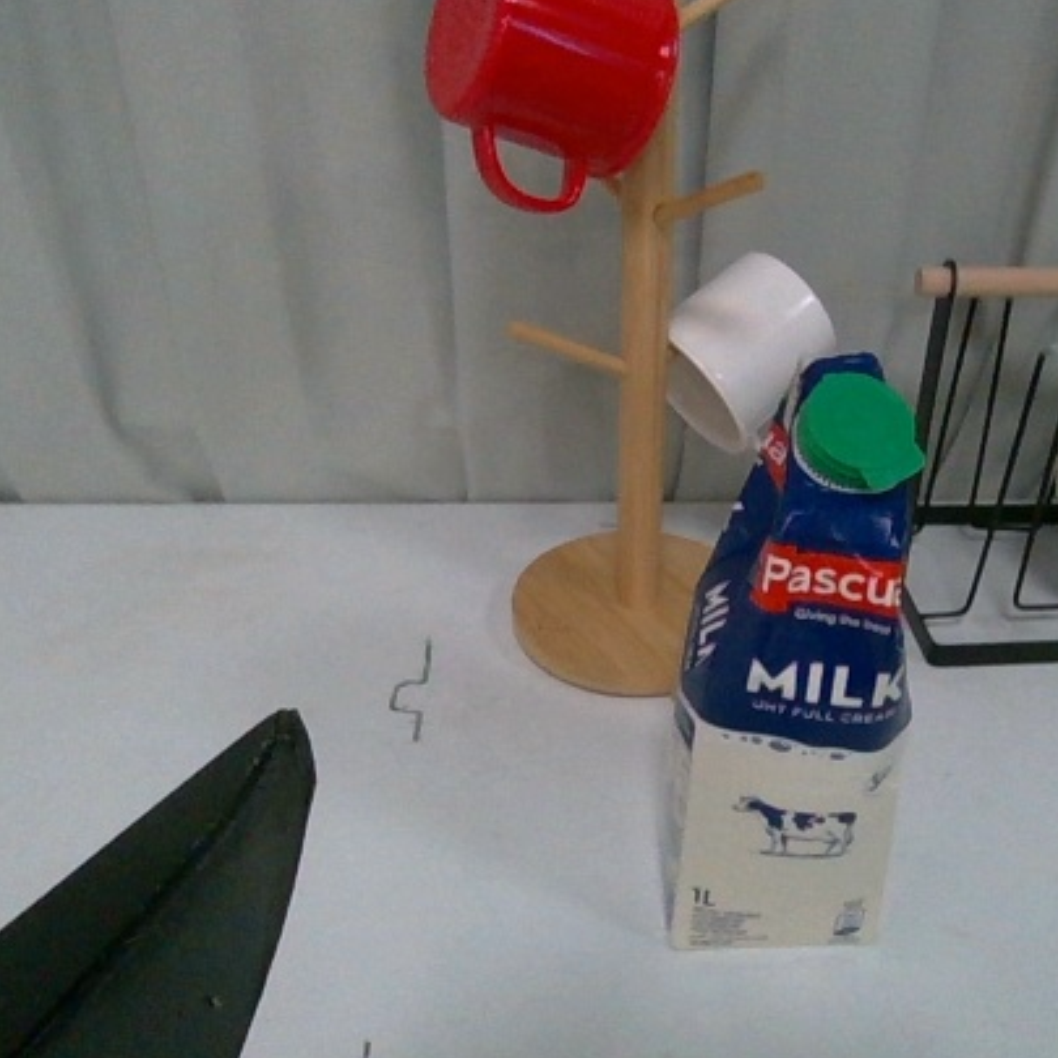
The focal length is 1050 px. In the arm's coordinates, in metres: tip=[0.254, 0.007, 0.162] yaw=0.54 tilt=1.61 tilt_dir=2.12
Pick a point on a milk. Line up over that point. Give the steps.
Milk: at (798, 672)
Spot straight below the gripper: below the picture
Error right in the picture: about 0.043 m
Error up in the picture: about 0.154 m
Picture right, in the arm's axes = (cos(yaw), sin(yaw)) = (cos(0.54), sin(0.54)) = (0.858, 0.514)
Picture up, in the arm's axes = (-sin(yaw), cos(yaw)) = (-0.514, 0.858)
Move = error right * picture right + error up * picture up = 0.043 * (0.858, 0.514) + 0.154 * (-0.514, 0.858) = (-0.042, 0.154) m
Target = tip + move = (0.254, 0.007) + (-0.042, 0.154) = (0.212, 0.161) m
Distance to move = sqrt((-0.042)^2 + 0.154^2) = 0.160 m
Lined up to begin with (within 0.02 m)? 0.160 >= 0.02, so no
